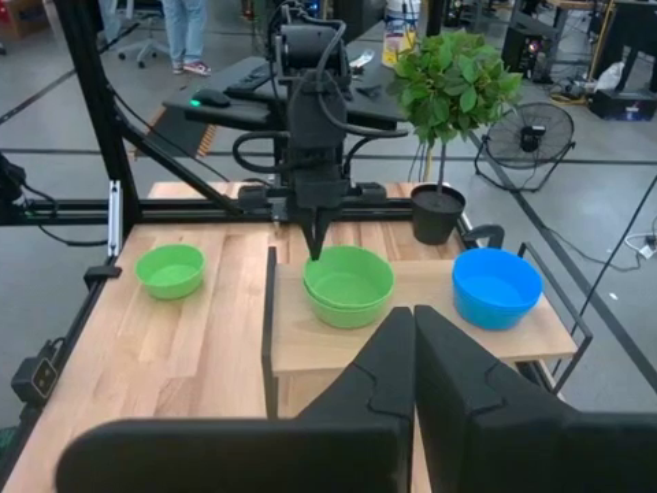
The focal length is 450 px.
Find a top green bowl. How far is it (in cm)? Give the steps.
Location: (349, 278)
Opposite edges: (303, 277), (393, 277)
Span in pixels = 393 - 303 = 90 px
Physical span: about 12.0 cm
Depth = focal length * physical span / span in pixels = 450 * 12.0 / 90 = 60.0 cm
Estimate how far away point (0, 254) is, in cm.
202.0
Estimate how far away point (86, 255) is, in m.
2.02
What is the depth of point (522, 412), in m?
0.06
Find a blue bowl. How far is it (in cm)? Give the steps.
Location: (494, 278)
Opposite edges: (453, 288), (542, 288)
Span in pixels = 542 - 453 = 89 px
Physical span: about 11.5 cm
Depth = focal length * physical span / span in pixels = 450 * 11.5 / 89 = 58.1 cm
